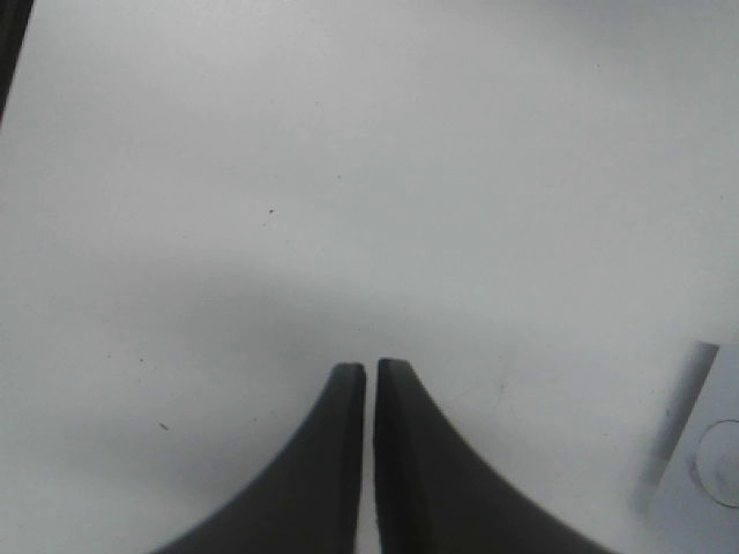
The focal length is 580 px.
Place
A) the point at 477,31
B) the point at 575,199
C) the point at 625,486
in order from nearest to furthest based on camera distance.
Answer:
the point at 477,31 → the point at 575,199 → the point at 625,486

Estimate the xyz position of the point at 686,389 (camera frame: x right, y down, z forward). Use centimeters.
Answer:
(16.0, 6.8, 29.3)

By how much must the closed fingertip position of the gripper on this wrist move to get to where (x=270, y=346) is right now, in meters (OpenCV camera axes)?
(-0.042, 0.008, 0.123)

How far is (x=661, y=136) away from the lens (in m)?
0.264

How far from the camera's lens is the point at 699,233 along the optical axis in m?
0.278

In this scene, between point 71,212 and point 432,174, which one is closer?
point 71,212

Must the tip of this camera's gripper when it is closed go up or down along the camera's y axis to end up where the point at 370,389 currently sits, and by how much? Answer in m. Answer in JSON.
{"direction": "down", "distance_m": 0.029}

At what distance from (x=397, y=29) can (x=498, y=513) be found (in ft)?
0.667

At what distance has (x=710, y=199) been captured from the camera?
0.275 m

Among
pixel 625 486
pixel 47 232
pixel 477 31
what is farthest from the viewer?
pixel 625 486

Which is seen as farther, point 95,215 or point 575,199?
point 575,199

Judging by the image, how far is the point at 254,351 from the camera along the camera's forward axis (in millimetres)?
243

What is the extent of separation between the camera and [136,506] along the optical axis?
0.800ft

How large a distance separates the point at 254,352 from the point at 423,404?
157mm

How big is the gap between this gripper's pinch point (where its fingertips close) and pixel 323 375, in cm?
13.4

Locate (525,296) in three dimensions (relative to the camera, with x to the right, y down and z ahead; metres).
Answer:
(0.072, 0.019, 0.265)

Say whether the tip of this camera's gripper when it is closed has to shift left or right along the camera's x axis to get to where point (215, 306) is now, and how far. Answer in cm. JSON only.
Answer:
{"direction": "left", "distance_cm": 6.3}

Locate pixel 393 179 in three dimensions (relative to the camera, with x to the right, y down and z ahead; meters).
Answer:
(0.010, -0.032, 0.242)

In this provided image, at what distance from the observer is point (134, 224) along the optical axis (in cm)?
22.4

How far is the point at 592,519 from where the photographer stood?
0.972 feet

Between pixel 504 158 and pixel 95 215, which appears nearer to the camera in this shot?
pixel 95 215

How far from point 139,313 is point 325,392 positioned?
15.5 centimetres

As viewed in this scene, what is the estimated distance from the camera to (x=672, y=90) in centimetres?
26.1

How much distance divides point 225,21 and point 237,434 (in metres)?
0.167

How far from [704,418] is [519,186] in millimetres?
139

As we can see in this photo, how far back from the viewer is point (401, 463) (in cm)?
8.4

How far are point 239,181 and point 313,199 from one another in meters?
0.030
